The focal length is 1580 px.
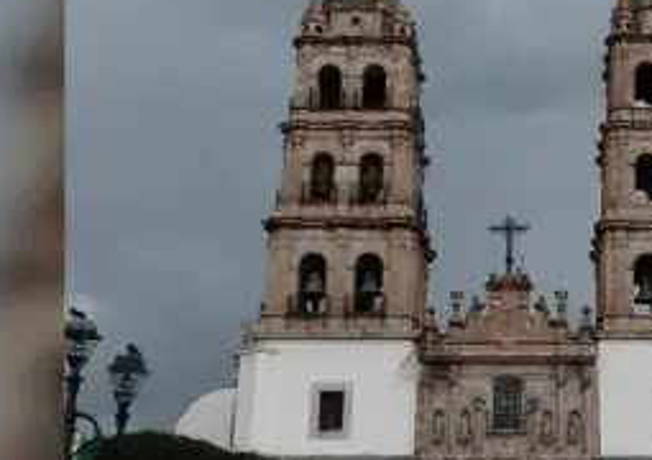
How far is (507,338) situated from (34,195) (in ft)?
105

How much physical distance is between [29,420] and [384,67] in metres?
32.4

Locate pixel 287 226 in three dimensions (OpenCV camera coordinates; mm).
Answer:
(-811, -84, 34125)

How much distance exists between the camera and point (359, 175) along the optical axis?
3445 cm

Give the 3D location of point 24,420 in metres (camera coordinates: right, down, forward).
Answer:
(-0.55, 0.35, 2.97)

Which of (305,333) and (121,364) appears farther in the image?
(305,333)

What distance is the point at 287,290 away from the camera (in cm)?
3404

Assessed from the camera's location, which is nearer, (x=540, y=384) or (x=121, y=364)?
(x=121, y=364)

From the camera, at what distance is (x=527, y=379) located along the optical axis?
34278 mm

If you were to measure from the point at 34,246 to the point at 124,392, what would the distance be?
647 centimetres

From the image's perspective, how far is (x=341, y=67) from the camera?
35.3m

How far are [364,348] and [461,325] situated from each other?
97.1 inches

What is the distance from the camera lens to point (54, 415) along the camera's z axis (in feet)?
9.93

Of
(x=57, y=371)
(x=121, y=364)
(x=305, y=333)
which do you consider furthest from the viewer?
(x=305, y=333)

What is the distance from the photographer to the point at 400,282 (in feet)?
111

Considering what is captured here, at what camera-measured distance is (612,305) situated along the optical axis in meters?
33.7

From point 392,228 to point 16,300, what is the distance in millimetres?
30895

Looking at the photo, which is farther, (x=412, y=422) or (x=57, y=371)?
(x=412, y=422)

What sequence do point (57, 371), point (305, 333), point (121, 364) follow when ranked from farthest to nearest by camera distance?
point (305, 333)
point (121, 364)
point (57, 371)

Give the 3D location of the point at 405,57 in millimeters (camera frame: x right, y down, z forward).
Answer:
(1760, -3851, 35138)

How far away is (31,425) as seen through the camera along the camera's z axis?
297 cm

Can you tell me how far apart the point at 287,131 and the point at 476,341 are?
20.4 ft

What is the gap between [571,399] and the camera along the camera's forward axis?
3378 cm
